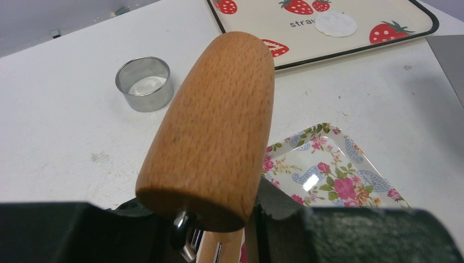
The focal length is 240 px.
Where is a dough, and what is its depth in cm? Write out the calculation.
Position in the image: (335, 24)
Endpoints: (315, 20), (357, 28)
Span in the image = sqrt((357 - 315)**2 + (28 - 20)**2) = 43 px
Actual span ~ 7.1 cm
Depth = focal length * actual span / span in the image = 240 * 7.1 / 43 = 39.6 cm
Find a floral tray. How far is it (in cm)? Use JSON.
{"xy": [318, 167], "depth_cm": 27.2}
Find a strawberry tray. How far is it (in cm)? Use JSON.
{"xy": [363, 24], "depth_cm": 40.5}
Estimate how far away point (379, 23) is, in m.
0.405
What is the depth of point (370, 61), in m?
0.364
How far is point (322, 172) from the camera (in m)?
0.268
